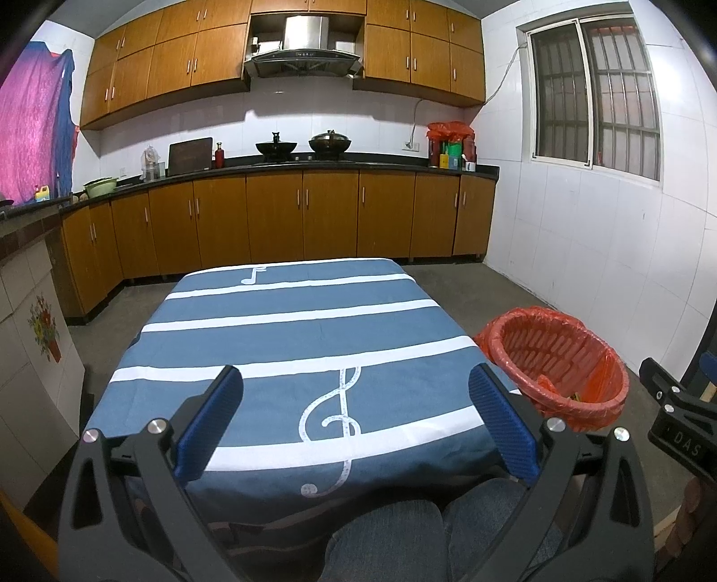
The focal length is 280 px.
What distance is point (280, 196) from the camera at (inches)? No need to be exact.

67 in

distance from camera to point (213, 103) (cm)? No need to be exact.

169 cm

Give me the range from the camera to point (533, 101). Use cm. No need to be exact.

140 cm

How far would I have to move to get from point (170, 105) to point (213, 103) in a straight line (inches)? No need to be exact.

17 in

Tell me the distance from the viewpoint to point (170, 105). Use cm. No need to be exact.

155 cm

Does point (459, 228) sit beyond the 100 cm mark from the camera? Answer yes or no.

Yes

